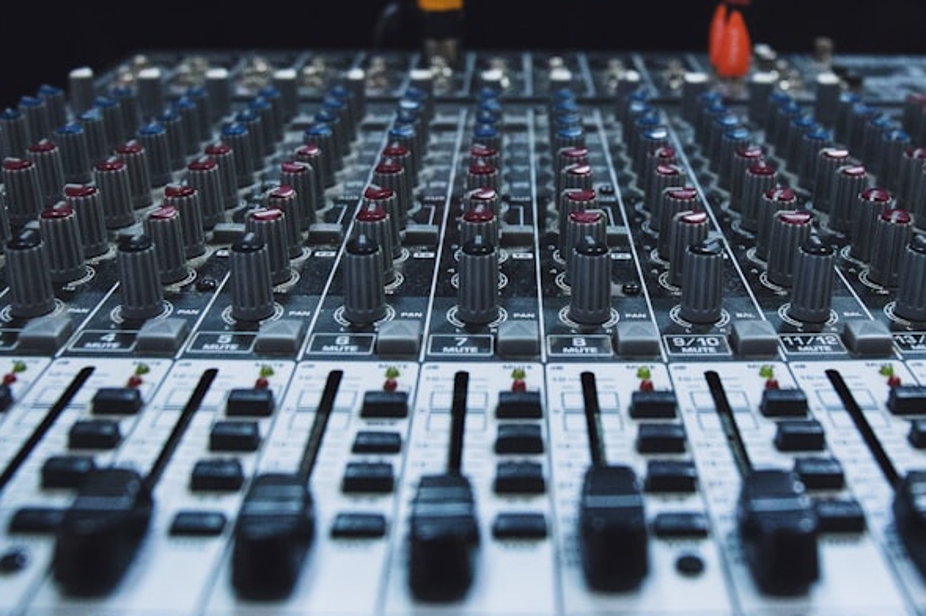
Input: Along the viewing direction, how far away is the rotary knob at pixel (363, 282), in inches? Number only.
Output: 10.3
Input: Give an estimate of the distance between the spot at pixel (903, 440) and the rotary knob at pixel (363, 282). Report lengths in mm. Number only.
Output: 104
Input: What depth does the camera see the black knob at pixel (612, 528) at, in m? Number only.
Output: 0.192
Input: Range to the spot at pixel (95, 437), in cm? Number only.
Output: 21.9
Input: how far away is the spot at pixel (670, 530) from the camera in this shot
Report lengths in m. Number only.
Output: 0.203
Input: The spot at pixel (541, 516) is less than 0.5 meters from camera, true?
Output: Yep.
